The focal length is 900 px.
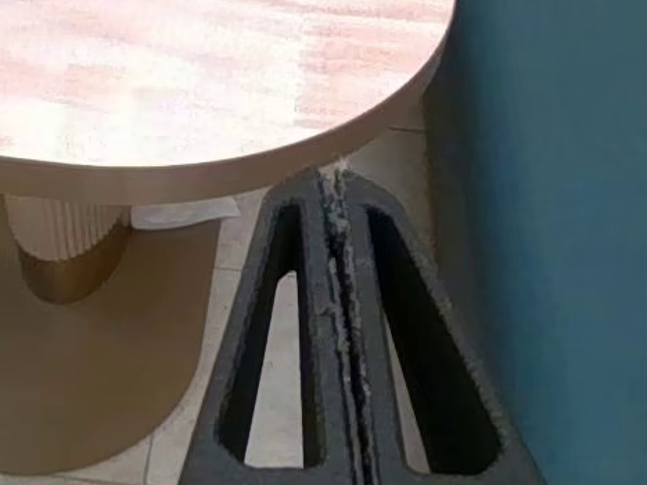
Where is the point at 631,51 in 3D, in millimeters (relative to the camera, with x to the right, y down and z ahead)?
(300, -189, 913)

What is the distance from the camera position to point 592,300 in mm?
701

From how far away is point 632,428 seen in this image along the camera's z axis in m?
0.636

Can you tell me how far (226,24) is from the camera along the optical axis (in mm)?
375

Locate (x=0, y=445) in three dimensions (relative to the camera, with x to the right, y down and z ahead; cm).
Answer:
(-37.8, 23.6, 100.6)

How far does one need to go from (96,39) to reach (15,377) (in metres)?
0.802

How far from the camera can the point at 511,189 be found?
0.781 meters

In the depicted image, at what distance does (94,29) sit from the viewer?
362 millimetres

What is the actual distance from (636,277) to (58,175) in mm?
531

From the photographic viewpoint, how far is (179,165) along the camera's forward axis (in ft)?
1.038

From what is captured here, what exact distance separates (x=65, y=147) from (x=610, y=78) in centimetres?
68.2

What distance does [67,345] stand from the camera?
1.107 meters

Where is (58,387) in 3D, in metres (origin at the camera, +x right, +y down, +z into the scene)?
(-0.328, 0.178, 1.068)

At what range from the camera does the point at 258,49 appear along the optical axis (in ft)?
1.201

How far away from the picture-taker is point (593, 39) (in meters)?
0.920
